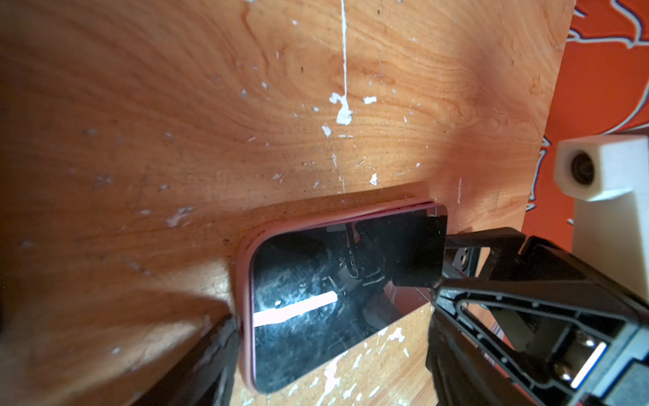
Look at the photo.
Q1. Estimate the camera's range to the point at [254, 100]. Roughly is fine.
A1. Around 0.09 m.

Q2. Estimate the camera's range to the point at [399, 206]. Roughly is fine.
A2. Around 0.15 m.

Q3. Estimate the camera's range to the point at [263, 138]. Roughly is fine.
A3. Around 0.09 m.

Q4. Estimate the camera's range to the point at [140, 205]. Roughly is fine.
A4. Around 0.07 m.

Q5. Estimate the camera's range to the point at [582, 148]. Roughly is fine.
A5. Around 0.14 m.

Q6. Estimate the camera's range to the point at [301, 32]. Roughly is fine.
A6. Around 0.09 m.

